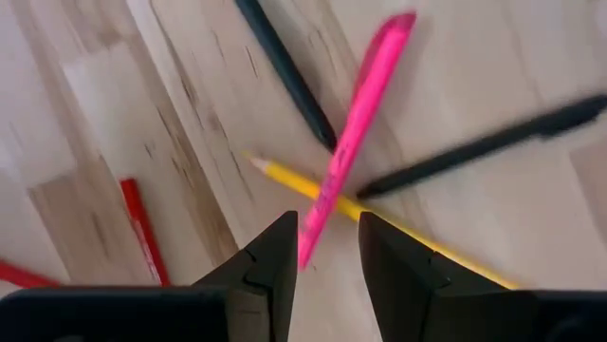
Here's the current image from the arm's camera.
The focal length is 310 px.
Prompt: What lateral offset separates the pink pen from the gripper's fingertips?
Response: 3.0 centimetres right.

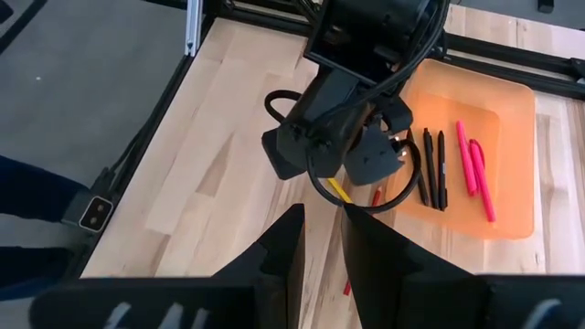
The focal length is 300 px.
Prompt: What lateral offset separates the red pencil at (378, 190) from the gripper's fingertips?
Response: 11.6 centimetres right.

